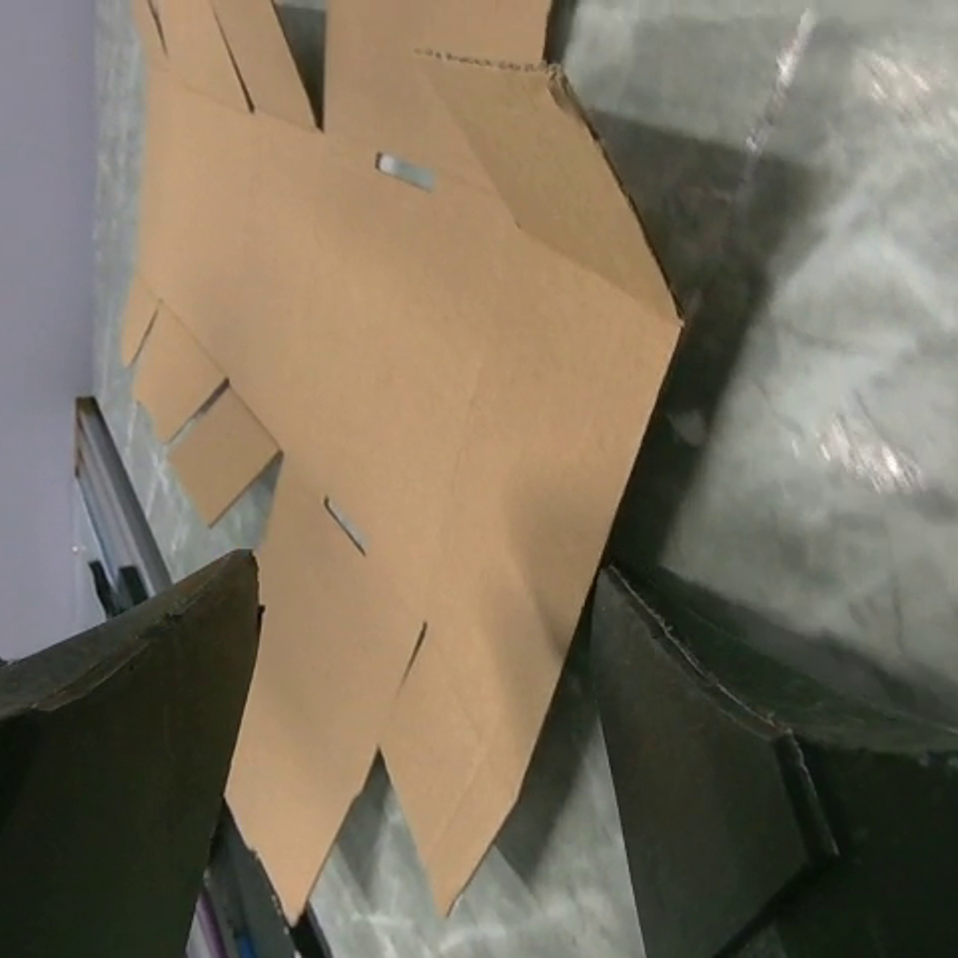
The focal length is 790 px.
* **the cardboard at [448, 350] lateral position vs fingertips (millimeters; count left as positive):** -5
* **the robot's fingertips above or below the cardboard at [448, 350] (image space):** below
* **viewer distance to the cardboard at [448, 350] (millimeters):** 190
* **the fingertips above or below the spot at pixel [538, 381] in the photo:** below
